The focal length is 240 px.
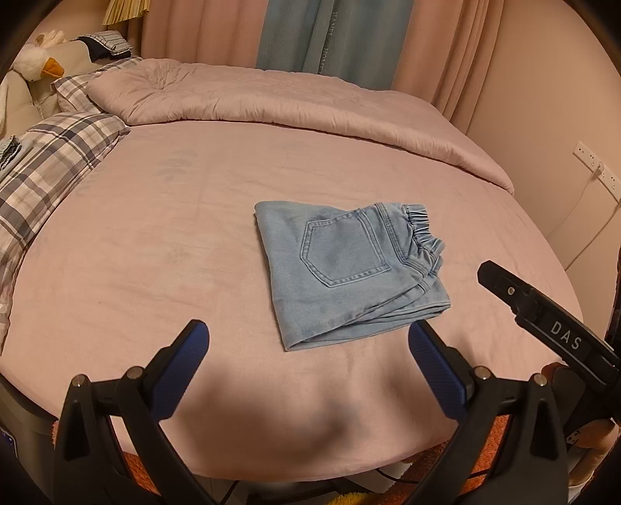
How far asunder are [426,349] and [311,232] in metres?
0.218

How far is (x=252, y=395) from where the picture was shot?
0.180m

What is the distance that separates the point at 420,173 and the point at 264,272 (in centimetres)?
51.6

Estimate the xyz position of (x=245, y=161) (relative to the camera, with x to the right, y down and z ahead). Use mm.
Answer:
(-134, -187, 441)

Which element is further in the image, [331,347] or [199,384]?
[331,347]

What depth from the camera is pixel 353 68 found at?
1053mm

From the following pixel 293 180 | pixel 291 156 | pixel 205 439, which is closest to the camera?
pixel 205 439

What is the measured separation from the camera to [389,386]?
0.204 m

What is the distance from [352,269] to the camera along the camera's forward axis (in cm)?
26.9

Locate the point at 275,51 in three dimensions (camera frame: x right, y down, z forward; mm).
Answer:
(-204, -1115, 948)

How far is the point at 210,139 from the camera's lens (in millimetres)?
492

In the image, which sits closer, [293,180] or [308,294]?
[308,294]

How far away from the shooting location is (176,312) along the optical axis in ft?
0.709

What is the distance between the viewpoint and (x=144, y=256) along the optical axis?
25.1cm

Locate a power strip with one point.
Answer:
(598,171)

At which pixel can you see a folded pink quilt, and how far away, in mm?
(294,104), 584 mm

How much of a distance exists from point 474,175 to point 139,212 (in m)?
1.007

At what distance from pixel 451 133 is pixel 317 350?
1064 mm

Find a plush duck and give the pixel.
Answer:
(37,64)

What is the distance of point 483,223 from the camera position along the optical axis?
476 millimetres
